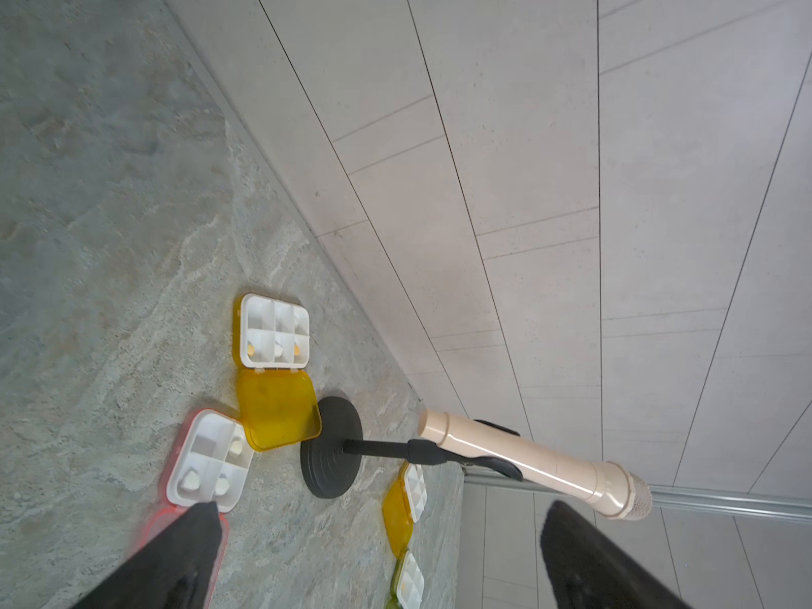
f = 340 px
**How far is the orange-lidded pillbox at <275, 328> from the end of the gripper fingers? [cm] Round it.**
26cm.

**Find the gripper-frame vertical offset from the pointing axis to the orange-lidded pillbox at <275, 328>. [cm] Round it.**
Down: 7cm.

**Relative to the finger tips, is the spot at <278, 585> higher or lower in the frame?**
Lower.

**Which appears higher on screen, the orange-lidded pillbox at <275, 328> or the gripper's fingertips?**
The orange-lidded pillbox at <275, 328>.

